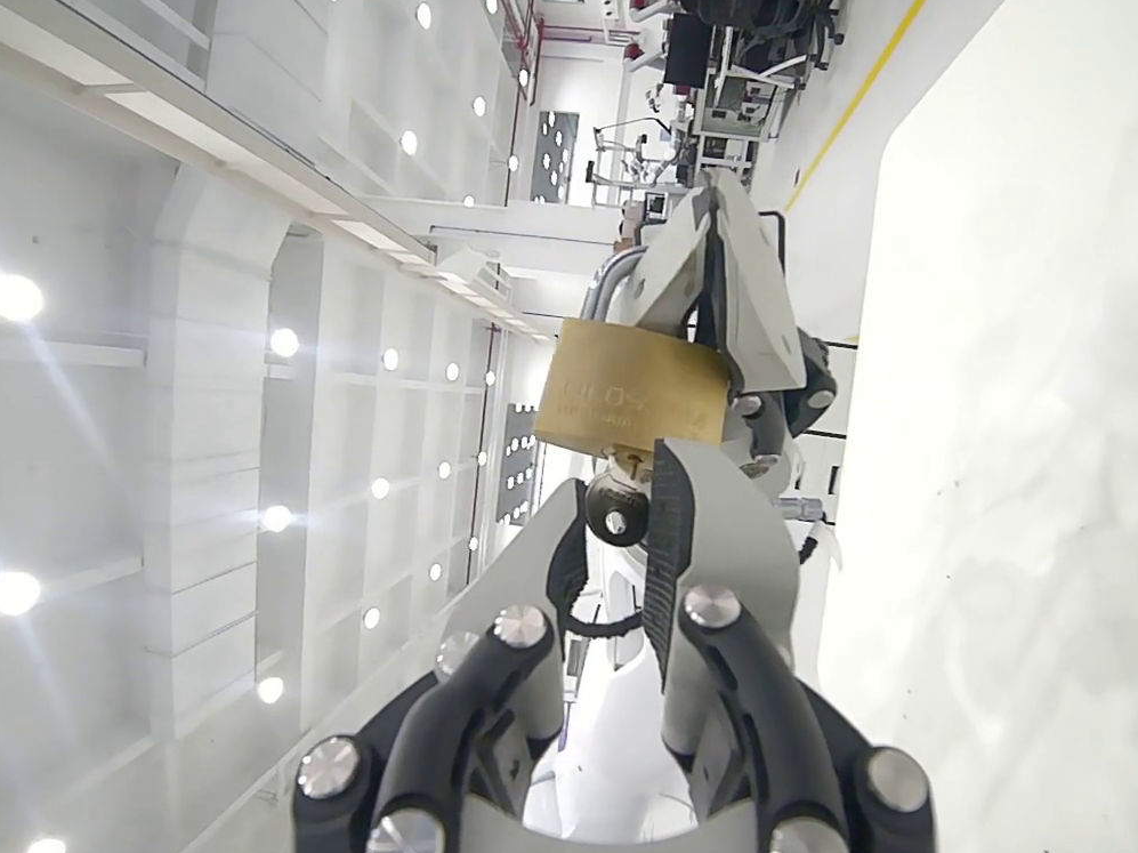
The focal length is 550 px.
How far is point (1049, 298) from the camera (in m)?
0.308
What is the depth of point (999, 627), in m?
0.332
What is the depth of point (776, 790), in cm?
7.5
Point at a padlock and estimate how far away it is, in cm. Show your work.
Pixel: (632, 397)
Opposite edges: (622, 454), (650, 331)
Span in the image = √((650 - 622)² + (454 - 331)²) = 126 px
True span ≈ 4.3 cm
Depth = focal length × true span / span in the image = 550 × 4.3 / 126 = 18.8 cm
